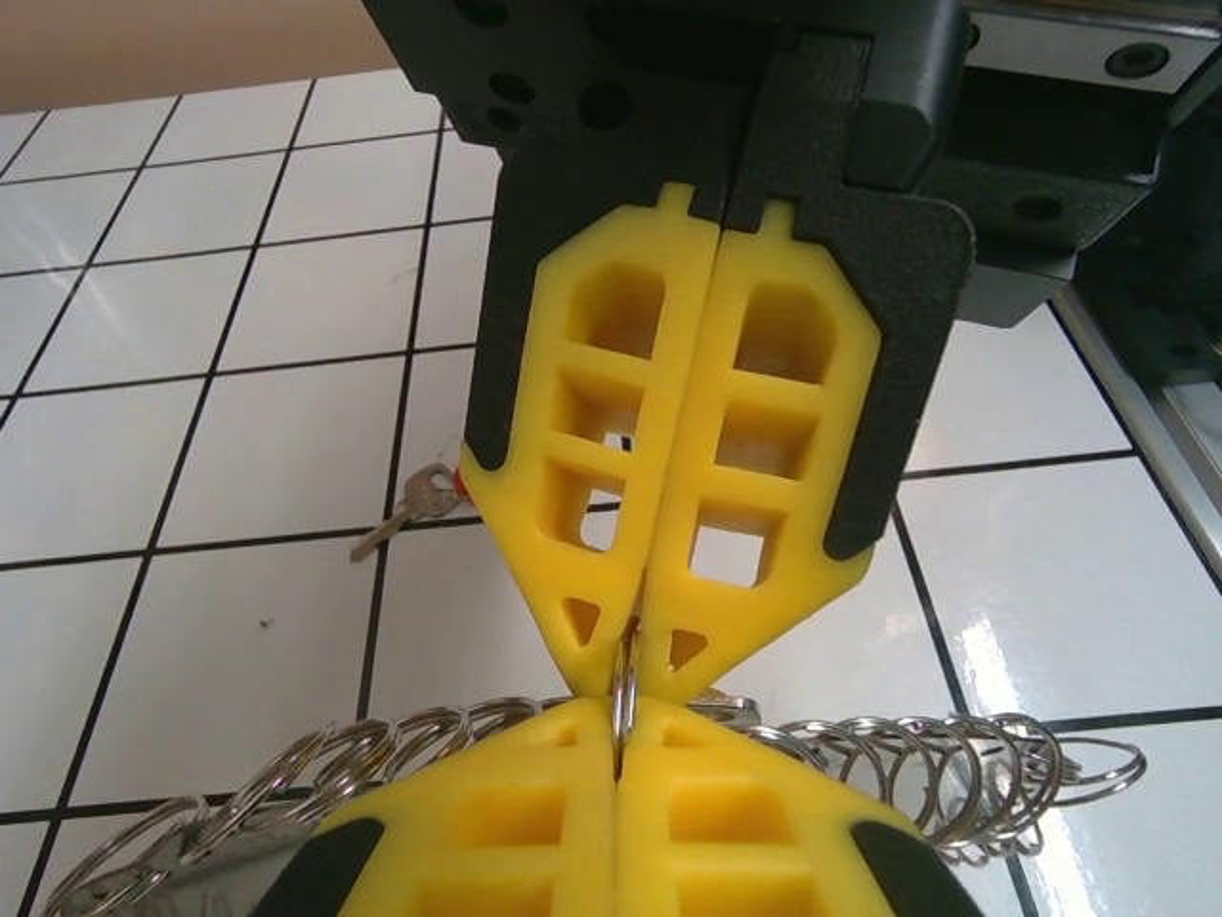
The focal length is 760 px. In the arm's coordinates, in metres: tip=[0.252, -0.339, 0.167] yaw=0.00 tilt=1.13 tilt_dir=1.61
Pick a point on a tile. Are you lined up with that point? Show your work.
Tile: at (1072, 591)
Where the gripper would land if lowered straight down: below the image
Gap right in the image ~ 0.147 m
Gap up in the image ~ 0.096 m
Image right, in the arm's axes = (cos(yaw), sin(yaw)) = (cos(0.00), sin(0.00)) = (1.000, 0.000)
Image up, in the arm's axes = (-sin(yaw), cos(yaw)) = (0.000, 1.000)
Move = gap right * image right + gap up * image up = 0.147 * (1.000, 0.000) + 0.096 * (0.000, 1.000) = (0.147, 0.096) m
Target = tip + move = (0.252, -0.339) + (0.147, 0.096) = (0.399, -0.243) m
Distance to move = sqrt(0.147**2 + 0.096**2) = 0.176 m
Lined up (within 0.02 m)? 0.176 >= 0.02, so no
